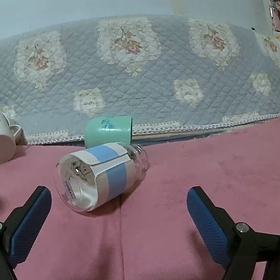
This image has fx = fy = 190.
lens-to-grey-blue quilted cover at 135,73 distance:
52.1 centimeters
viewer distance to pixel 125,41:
50.8 centimeters
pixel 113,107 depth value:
51.1 centimeters
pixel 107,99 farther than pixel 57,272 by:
38.0 centimeters
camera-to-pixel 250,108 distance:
53.0 centimeters
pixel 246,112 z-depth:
52.8 centimeters
